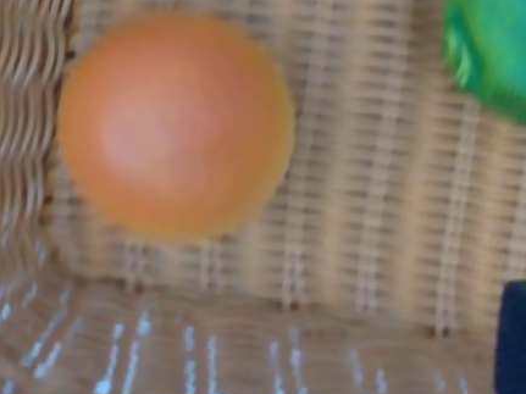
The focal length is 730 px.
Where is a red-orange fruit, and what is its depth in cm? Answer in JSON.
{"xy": [176, 125], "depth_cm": 18.3}
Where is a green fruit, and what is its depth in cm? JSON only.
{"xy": [521, 12], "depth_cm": 18.6}
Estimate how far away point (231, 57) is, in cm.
19.1
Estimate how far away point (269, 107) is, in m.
0.19
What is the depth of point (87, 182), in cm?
19.6
